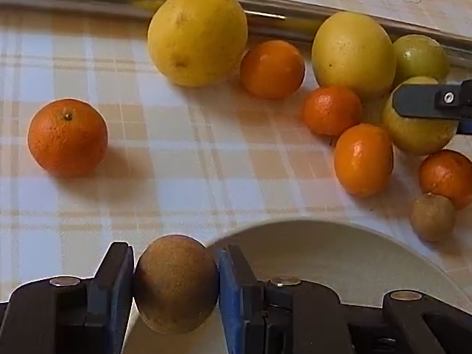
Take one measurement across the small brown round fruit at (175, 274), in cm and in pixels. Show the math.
Physical span ≈ 2.6 cm
Opposite edges: (175, 235), (175, 333)
Span in the image = 333 - 235 = 98 px
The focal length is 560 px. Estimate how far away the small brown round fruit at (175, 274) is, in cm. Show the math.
Distance = focal length · physical span / span in the image = 560 · 2.6 / 98 = 14.9 cm
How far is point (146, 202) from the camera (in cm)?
26.8
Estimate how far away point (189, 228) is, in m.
0.26
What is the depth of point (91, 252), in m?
0.24
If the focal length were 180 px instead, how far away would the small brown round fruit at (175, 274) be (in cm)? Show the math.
Distance = focal length · physical span / span in the image = 180 · 2.6 / 98 = 4.8 cm
